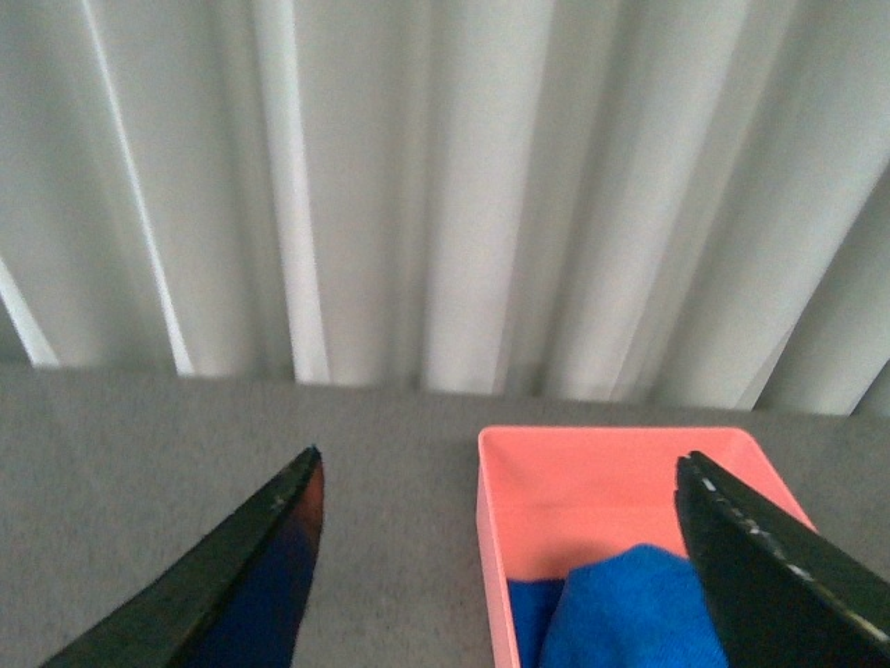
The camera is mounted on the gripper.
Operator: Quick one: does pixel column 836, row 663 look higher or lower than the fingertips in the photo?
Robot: Lower.
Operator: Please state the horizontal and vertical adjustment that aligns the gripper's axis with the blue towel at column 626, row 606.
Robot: 4.5 in right, 10.7 in down.
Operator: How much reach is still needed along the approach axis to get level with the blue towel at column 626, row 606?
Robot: Approximately 6.2 in.
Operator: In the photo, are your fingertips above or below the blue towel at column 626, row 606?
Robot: Above.
